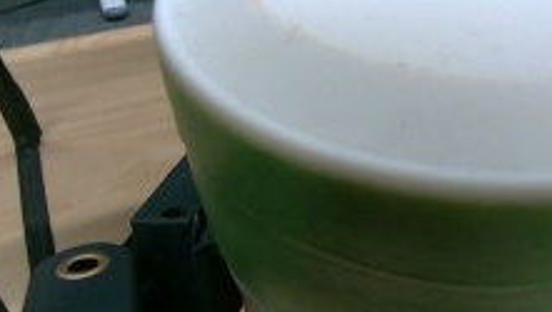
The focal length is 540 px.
Question: Give me the range from the camera to the white lid seen at <475, 146>.
Answer: 4.5 cm

Question: Give me the range from the camera to point <308, 141>.
Answer: 4.8 cm

Question: Give me the range from the camera to point <233, 101>.
Answer: 5.2 cm

Question: Give me the range from the camera to point <103, 38>.
Answer: 44.0 cm

Question: Give me the range from the camera to point <425, 11>.
Answer: 5.8 cm

Question: Give me the range from the camera to point <76, 178>.
Answer: 32.8 cm

Question: What's nearer the camera in this picture, point <276, 111> or point <73, 146>?
Answer: point <276, 111>

